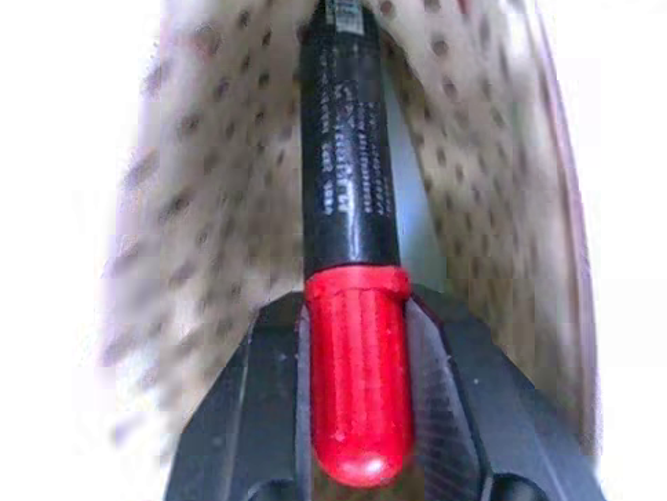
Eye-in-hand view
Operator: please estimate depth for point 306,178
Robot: 4.0 in.
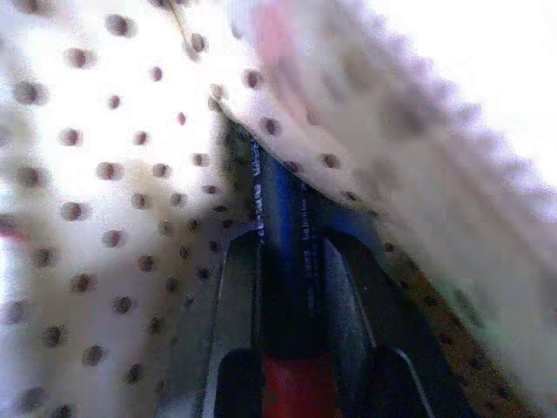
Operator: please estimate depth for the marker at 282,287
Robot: 3.3 in.
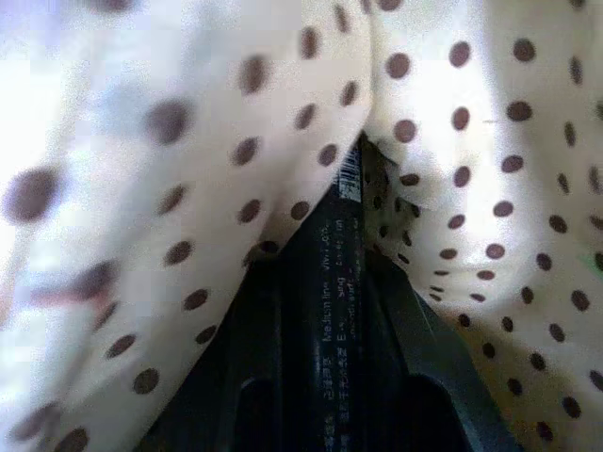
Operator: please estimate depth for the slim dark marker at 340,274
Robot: 2.8 in.
